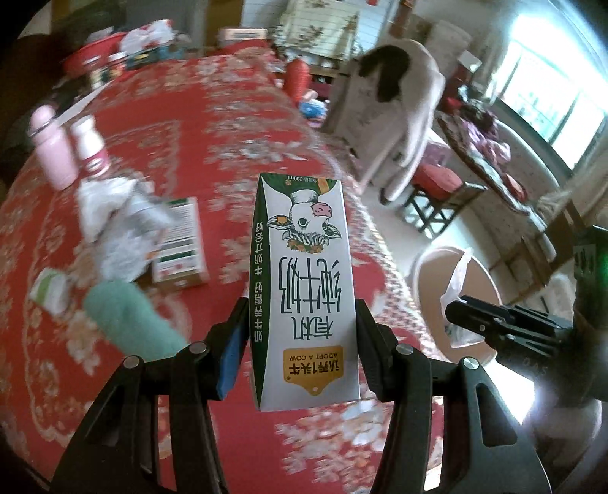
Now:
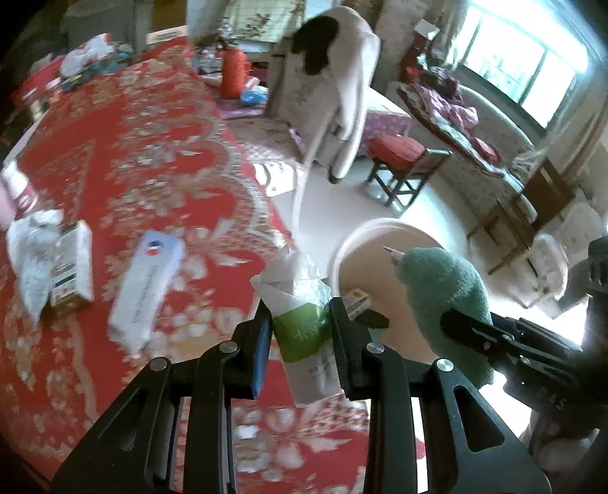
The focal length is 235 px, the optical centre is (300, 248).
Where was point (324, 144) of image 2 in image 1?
[381, 167]
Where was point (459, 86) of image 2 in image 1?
[495, 121]
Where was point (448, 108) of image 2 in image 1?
[484, 142]
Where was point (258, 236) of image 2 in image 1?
[371, 243]
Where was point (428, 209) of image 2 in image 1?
[456, 239]
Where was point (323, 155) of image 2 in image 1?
[377, 177]
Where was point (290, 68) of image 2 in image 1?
[354, 89]
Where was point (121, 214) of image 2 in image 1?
[235, 201]
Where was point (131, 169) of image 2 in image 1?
[235, 159]
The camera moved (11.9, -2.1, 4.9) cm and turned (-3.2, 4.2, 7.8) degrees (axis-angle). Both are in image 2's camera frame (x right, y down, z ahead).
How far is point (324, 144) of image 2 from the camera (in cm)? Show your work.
Same point in image 1: (381, 167)
Lens distortion: too large to triangulate
Depth ≈ 75.6 cm
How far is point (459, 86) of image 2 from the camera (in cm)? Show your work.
Same point in image 1: (495, 121)
Lens distortion: too large to triangulate
Depth ≈ 170.8 cm
